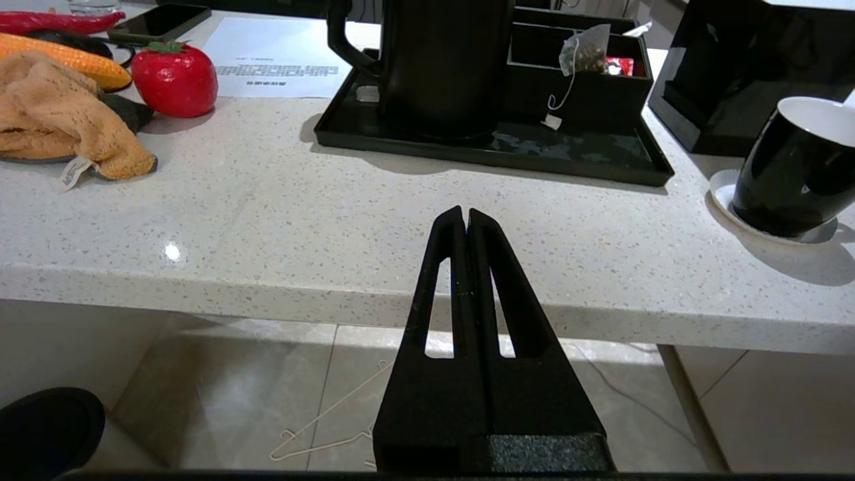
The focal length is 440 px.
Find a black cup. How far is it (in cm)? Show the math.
Position in the image: (795, 174)
Opposite edges: (781, 237), (824, 100)
Apparent size = √((824 − 781)² + (237 − 100)²) = 144 px
True size ≈ 11.9 cm
Depth = focal length × true size / apparent size = 440 × 11.9 / 144 = 36.4 cm
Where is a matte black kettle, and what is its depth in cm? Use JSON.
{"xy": [440, 59], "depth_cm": 40.4}
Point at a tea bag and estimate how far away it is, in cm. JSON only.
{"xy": [586, 53], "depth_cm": 45.9}
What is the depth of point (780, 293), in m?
0.329
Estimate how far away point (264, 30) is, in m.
0.662
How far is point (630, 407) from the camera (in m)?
1.162
